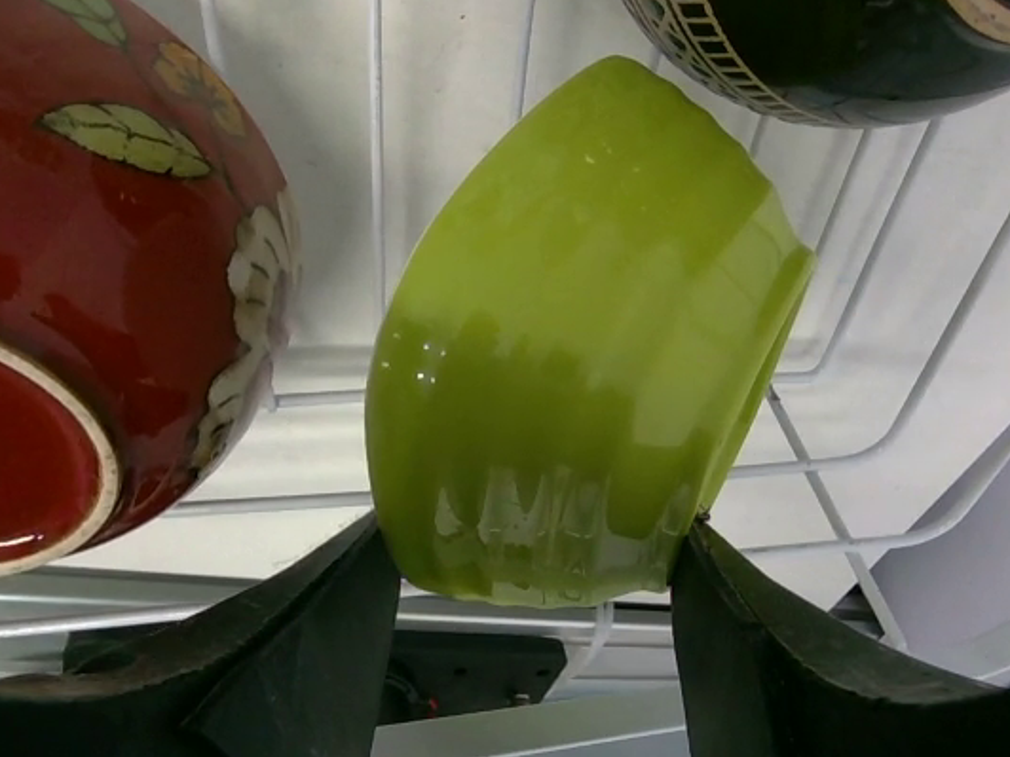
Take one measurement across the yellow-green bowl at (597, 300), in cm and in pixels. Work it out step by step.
Physical size ≈ 9.1 cm
Edges: (455, 594), (698, 108)
Size in pixels = √((698 - 455)² + (594 - 108)²) = 543 px
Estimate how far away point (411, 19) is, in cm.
16.4
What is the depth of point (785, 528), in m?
0.331
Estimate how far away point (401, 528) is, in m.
0.122
